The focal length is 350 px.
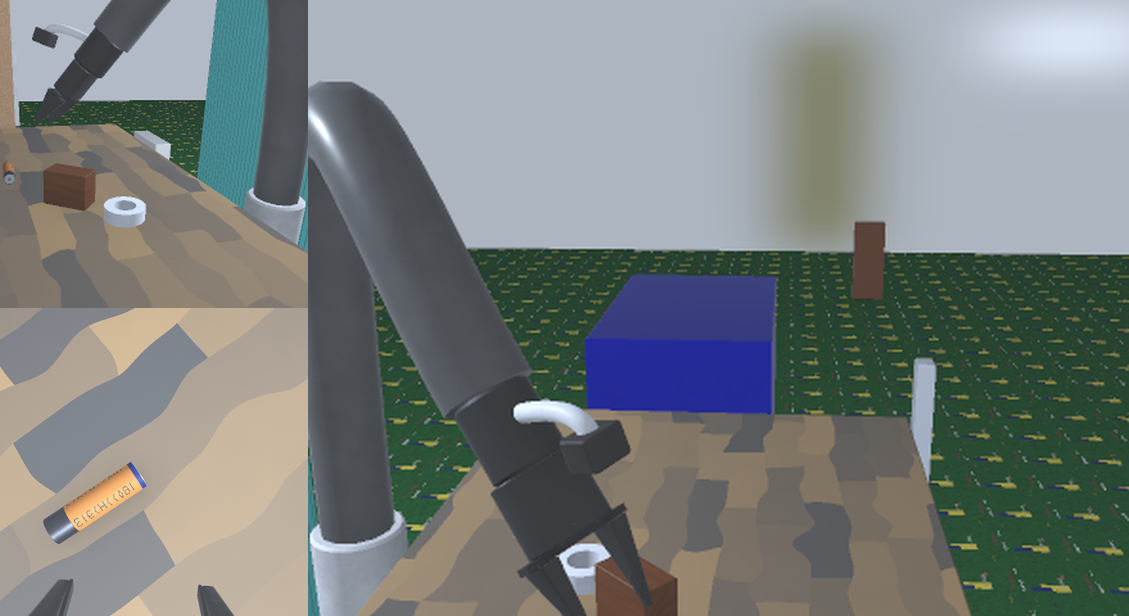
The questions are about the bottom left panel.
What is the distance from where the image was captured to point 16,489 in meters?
0.23

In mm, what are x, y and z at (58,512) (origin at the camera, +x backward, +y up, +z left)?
(-211, -30, 58)

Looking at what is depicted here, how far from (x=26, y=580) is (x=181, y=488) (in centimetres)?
11.3

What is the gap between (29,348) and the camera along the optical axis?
0.27 meters

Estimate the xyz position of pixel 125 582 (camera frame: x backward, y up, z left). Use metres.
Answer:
(-0.211, -0.072, 0.017)

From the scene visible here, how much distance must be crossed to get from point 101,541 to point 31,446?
0.08 meters

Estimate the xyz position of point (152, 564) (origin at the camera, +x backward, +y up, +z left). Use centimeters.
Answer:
(-21.3, -6.2, 0.1)

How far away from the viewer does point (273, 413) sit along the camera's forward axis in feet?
0.76

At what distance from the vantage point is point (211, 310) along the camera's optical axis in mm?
260

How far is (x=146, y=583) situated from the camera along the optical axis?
0.690ft

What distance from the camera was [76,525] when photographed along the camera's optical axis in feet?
0.69

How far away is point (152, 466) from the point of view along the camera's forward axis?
23.1 cm

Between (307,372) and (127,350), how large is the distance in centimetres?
12.4

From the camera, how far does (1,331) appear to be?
0.28 metres

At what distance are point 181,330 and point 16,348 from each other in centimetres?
12.7

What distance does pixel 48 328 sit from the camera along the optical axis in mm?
271
